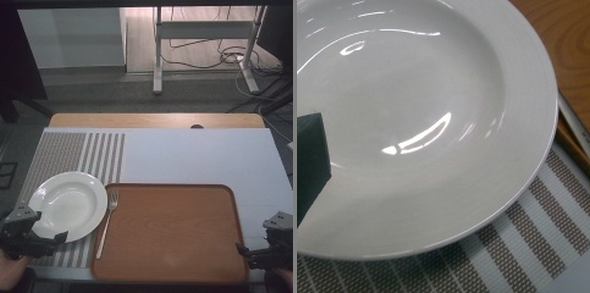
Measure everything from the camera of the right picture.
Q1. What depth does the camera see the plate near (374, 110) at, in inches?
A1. 6.9 inches from the camera.

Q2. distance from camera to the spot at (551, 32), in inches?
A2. I'd say 9.0 inches.

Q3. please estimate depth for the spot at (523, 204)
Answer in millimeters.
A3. Estimated at 165 millimeters.

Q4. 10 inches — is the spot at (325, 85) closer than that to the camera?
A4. yes

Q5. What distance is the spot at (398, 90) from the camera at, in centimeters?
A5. Depth: 18.3 centimeters.

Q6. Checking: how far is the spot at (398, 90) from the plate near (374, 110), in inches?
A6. About 0.9 inches, straight-line.

